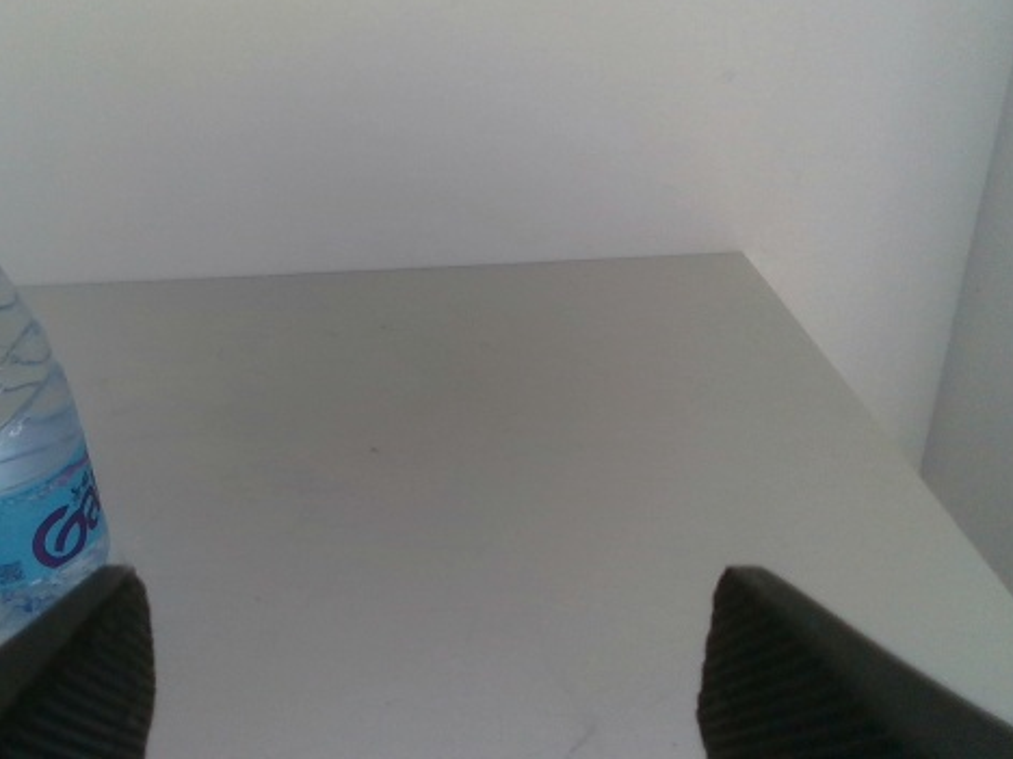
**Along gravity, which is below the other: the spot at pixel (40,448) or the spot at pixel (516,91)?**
spot at pixel (40,448)

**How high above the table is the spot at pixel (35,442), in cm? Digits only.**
8.0

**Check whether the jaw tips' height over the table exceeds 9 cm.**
yes

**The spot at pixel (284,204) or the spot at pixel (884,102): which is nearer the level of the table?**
spot at pixel (284,204)

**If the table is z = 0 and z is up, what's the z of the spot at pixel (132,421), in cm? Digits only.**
0.0

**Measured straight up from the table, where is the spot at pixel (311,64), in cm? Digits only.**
13.4

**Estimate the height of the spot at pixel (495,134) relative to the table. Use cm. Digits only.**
8.7

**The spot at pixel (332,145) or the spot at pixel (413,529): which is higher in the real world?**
spot at pixel (332,145)

